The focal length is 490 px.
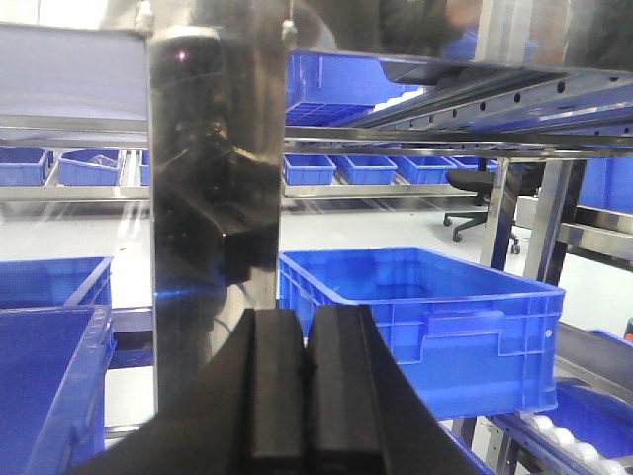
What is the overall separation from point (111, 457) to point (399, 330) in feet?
1.80

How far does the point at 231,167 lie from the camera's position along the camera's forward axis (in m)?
0.20

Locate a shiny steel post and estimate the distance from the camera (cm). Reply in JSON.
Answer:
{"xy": [213, 168], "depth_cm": 19.9}

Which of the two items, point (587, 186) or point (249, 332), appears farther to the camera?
point (587, 186)

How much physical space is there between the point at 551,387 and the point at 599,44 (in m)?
0.54

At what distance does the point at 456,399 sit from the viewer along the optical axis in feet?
2.03

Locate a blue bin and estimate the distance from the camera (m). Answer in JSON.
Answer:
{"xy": [425, 328], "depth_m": 0.596}

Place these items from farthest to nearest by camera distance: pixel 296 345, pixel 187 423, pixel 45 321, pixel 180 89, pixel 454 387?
1. pixel 454 387
2. pixel 45 321
3. pixel 180 89
4. pixel 296 345
5. pixel 187 423

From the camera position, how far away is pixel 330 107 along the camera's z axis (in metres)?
0.60

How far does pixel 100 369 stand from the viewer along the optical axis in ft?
1.09

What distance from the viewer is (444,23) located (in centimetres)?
23.1

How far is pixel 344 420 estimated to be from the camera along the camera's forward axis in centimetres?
7.9

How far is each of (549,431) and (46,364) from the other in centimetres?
59.6

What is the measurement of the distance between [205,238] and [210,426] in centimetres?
13.0

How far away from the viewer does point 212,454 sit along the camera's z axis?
69 mm

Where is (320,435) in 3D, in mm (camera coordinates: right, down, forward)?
(2, 35, 77)

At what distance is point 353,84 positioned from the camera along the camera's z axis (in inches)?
22.62

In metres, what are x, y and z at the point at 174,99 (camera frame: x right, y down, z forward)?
(-0.053, -0.047, 0.199)

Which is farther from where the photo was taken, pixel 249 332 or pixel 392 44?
pixel 392 44
